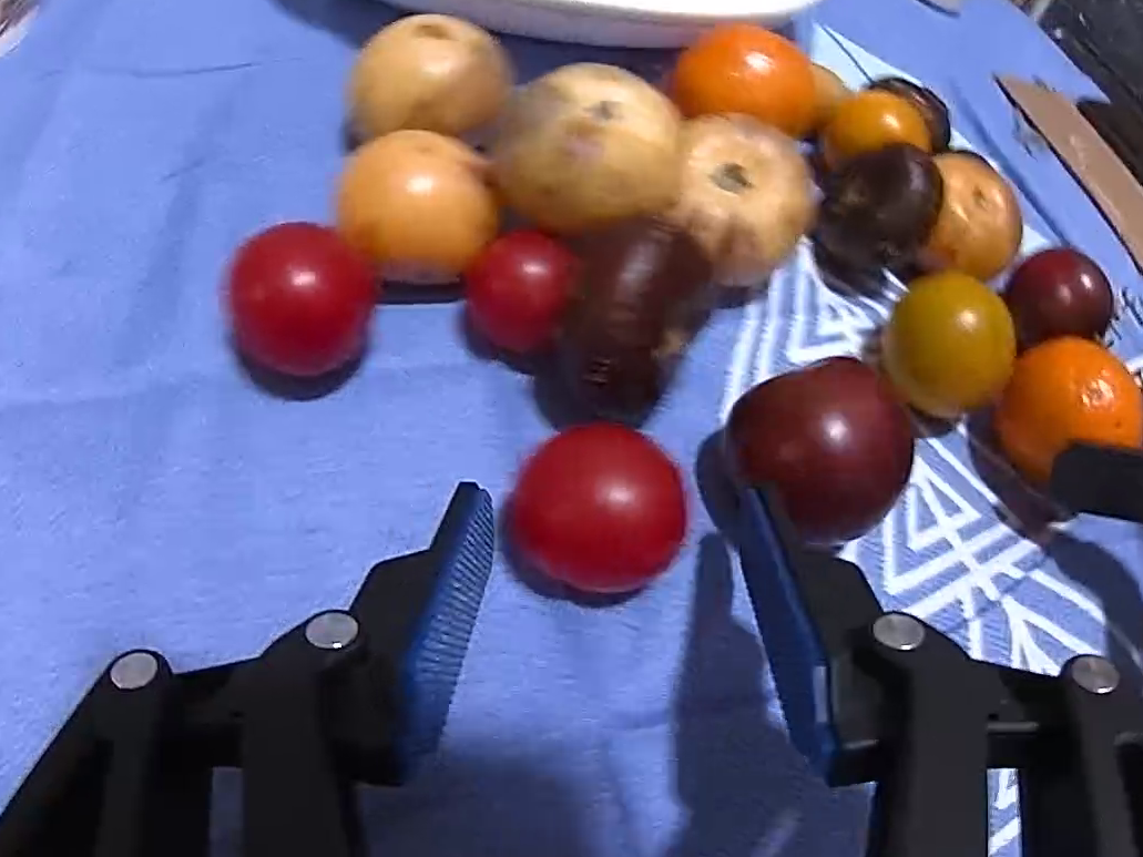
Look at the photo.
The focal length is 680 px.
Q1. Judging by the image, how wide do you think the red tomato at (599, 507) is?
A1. About 1.2 inches.

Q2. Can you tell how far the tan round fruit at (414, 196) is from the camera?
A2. About 5.5 inches.

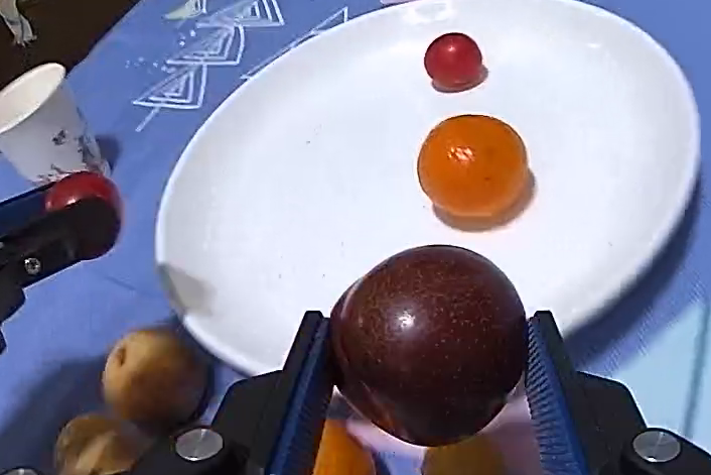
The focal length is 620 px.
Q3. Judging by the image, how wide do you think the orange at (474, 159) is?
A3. About 1.8 inches.

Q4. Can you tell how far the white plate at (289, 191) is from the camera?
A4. About 12.6 inches.

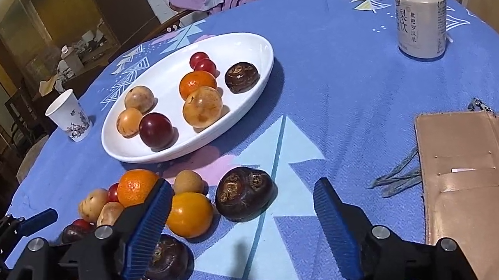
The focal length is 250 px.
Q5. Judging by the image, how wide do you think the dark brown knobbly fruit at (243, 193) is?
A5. About 1.7 inches.

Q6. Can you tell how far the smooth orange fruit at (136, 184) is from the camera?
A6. About 7.9 inches.

